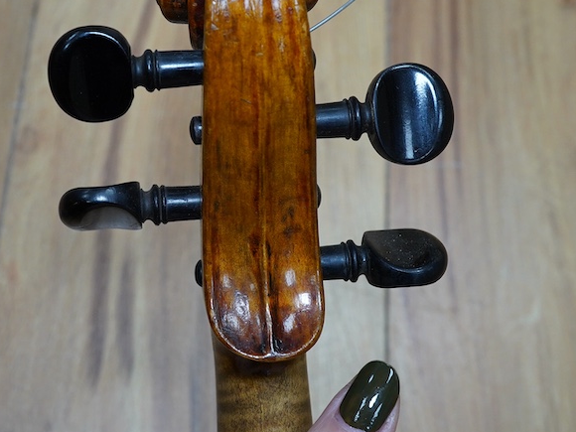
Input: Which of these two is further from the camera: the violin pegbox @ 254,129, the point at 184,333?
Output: the point at 184,333
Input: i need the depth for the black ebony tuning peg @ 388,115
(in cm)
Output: about 28.5 centimetres
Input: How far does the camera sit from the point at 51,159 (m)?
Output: about 0.424 metres
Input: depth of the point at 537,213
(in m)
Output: about 0.415 metres
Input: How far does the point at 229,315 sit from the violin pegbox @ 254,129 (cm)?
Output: about 4.2 centimetres
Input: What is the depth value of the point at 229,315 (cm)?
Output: about 28.9 centimetres
